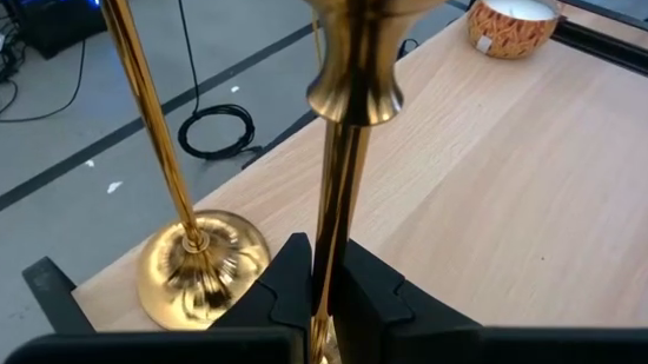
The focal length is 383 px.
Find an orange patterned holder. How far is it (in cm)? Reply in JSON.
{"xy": [514, 21], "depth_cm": 27.9}
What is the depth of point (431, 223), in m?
0.208
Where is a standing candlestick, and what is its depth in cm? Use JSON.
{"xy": [192, 263], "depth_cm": 17.6}
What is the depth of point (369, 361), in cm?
6.6
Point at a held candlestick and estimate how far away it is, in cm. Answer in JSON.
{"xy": [351, 70], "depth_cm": 4.9}
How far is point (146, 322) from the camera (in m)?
0.172
